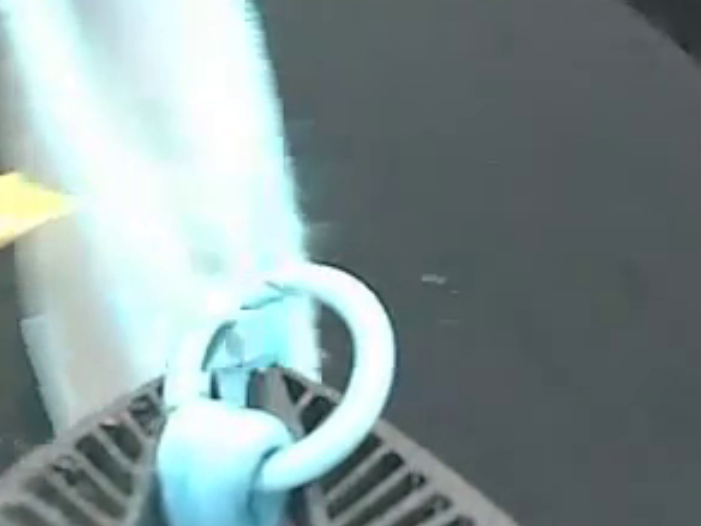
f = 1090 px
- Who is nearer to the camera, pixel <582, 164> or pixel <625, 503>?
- pixel <625, 503>
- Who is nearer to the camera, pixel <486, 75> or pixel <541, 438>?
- pixel <541, 438>
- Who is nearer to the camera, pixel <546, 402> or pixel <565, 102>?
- pixel <546, 402>
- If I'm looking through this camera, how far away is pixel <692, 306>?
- 16.8 inches
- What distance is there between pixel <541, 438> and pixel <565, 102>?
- 6.1 inches
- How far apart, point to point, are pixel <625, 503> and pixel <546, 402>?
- 1.6 inches
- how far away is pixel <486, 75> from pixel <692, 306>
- 4.9 inches
